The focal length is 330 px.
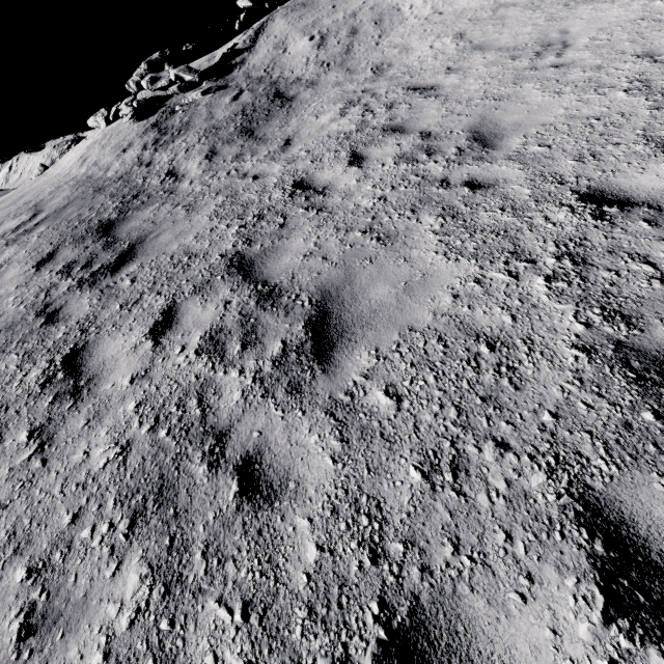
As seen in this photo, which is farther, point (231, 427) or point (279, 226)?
point (279, 226)

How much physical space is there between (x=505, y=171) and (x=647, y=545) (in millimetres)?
4052

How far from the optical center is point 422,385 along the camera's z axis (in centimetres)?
241

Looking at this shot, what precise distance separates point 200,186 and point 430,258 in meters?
5.68

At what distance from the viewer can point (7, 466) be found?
2811mm

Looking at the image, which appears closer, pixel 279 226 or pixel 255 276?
pixel 255 276

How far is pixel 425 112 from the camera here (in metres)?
6.28

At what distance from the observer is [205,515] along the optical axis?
6.98ft

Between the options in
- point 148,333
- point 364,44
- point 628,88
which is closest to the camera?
point 148,333

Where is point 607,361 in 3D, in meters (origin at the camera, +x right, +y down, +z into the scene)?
(1.82, 0.20, 2.20)

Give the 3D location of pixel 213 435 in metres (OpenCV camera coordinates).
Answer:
(-0.91, 0.79, 2.54)

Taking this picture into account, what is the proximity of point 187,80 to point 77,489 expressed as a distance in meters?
14.0

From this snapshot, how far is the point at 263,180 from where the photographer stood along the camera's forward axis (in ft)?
20.5

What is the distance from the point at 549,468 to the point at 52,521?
3.29 meters

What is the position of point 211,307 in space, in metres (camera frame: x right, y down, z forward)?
(-1.37, -0.28, 3.76)

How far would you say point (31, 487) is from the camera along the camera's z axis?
103 inches

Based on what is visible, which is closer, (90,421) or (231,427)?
(231,427)

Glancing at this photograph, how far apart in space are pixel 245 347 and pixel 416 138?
478 centimetres

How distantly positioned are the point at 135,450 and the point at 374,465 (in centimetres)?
189

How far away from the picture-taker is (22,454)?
2863 millimetres

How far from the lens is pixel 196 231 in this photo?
5.38 m

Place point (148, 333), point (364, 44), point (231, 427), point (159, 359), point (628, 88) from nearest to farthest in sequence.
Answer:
1. point (231, 427)
2. point (159, 359)
3. point (148, 333)
4. point (628, 88)
5. point (364, 44)

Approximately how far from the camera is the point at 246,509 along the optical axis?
2090 millimetres
